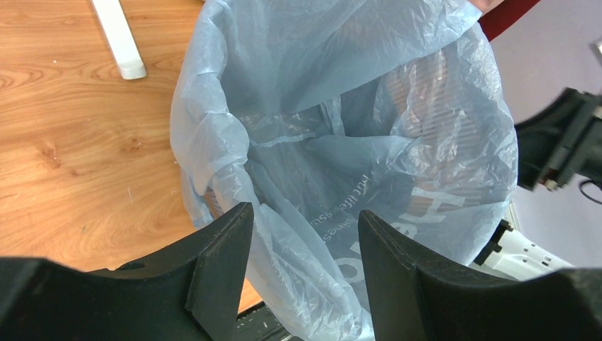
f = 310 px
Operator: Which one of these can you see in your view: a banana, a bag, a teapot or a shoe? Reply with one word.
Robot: Bag
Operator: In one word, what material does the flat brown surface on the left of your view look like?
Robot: Wood
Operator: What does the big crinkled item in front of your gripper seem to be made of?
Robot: Thin translucent plastic
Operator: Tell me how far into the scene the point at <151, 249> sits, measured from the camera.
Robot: around 0.403 m
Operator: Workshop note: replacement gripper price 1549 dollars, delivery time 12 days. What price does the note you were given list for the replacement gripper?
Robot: The replacement gripper is listed at 1549 dollars.
